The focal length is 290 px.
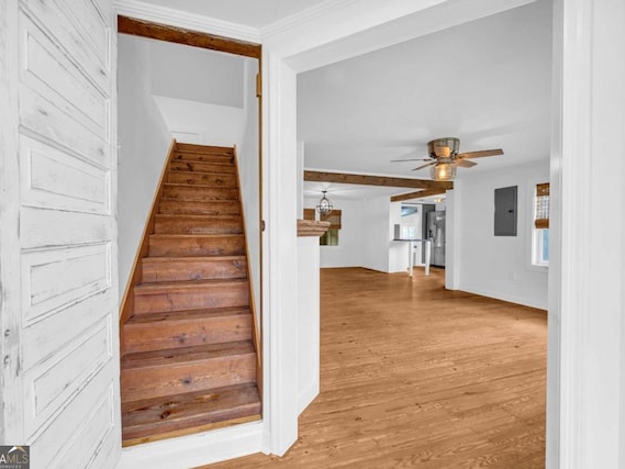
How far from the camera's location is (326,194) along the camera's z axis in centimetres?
826

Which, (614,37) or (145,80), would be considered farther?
(145,80)

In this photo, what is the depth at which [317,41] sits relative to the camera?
1.34 m

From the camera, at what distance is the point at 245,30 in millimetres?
1467

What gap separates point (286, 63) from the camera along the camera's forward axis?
146 centimetres

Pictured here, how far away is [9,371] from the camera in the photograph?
0.66 meters

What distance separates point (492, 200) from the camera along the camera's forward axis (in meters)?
5.18

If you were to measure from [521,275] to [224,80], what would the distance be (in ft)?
17.1

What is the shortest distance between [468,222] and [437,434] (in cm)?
486

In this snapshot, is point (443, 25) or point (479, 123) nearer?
point (443, 25)

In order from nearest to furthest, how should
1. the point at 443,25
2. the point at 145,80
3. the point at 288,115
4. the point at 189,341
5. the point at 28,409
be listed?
the point at 28,409, the point at 443,25, the point at 288,115, the point at 189,341, the point at 145,80

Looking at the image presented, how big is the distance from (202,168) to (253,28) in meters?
2.40

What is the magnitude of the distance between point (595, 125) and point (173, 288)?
2245mm

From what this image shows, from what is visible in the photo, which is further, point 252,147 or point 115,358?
point 252,147

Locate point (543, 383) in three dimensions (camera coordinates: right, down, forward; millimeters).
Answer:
(1711, 1110, 2186)

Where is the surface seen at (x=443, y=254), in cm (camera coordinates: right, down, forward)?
(439, 66, 989)

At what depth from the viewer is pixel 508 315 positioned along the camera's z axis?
4.03 meters

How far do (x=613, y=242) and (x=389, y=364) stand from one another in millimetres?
1978

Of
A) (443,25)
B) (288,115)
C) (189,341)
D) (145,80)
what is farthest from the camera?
(145,80)

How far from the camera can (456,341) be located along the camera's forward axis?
306 cm

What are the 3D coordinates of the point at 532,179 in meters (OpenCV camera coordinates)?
(3.35, -0.84, 4.50)

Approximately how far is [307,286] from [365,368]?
1.04 metres

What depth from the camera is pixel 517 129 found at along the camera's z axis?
3062 millimetres
